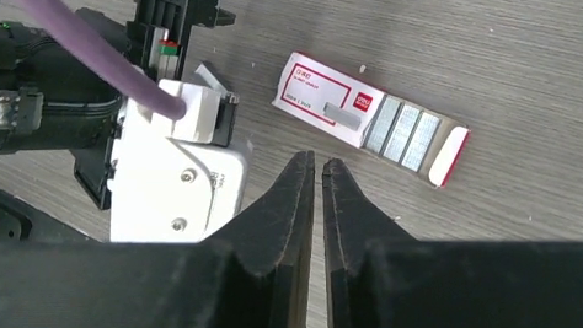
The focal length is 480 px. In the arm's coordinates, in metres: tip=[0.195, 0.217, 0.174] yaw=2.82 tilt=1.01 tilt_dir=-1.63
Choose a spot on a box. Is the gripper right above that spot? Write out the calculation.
Box: pixel (395, 129)
Where the gripper would land: (418, 160)
Offset right in the picture ~ -0.014 m
Offset up in the picture ~ 0.019 m
Picture right, in the arm's axes = (cos(yaw), sin(yaw)) = (cos(2.82), sin(2.82)) = (-0.949, 0.316)
Picture up, in the arm's axes = (-sin(yaw), cos(yaw)) = (-0.316, -0.949)
Move = offset right * picture right + offset up * picture up = -0.014 * (-0.949, 0.316) + 0.019 * (-0.316, -0.949) = (0.007, -0.022) m
New position = tip + move = (0.195, 0.217) + (0.007, -0.022) = (0.202, 0.195) m
Length of the move = sqrt(0.007**2 + (-0.022)**2) = 0.023 m
Lined up (within 0.02 m)? 0.023 >= 0.02, so no
